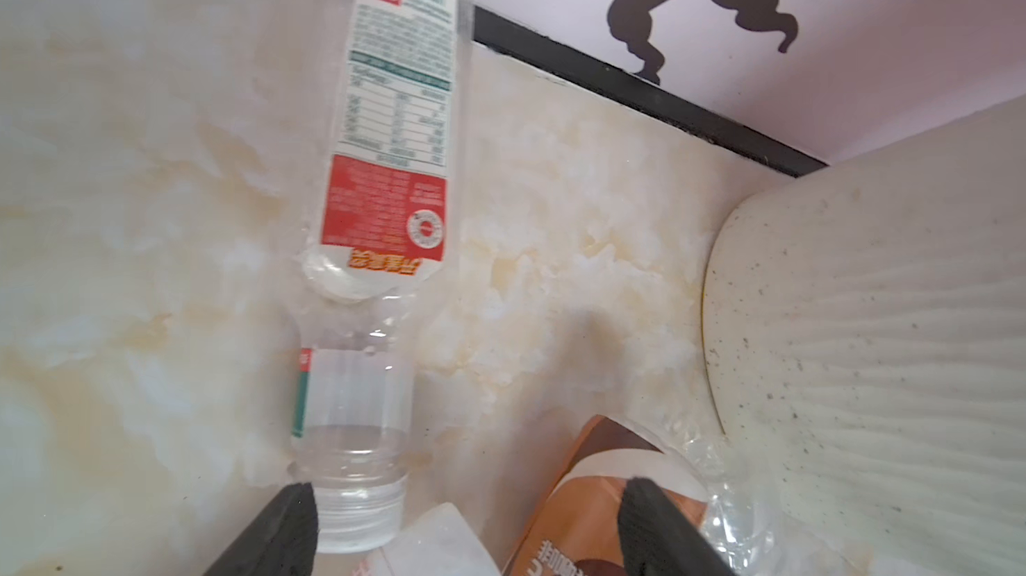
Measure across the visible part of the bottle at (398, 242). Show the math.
Physical size ≈ 5.3 cm
Opposite edges: (297, 231), (455, 249)
Apparent size = √((455 - 297)² + (249 - 231)²) = 159 px
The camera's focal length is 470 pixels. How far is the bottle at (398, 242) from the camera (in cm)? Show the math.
Distance = focal length × physical size / apparent size = 470 × 5.3 / 159 = 15.7 cm
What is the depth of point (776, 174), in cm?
36.7
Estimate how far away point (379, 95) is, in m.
0.16
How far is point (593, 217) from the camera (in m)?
0.28
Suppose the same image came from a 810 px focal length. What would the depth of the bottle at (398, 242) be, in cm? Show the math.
Distance = focal length × physical size / apparent size = 810 × 5.3 / 159 = 27.0 cm
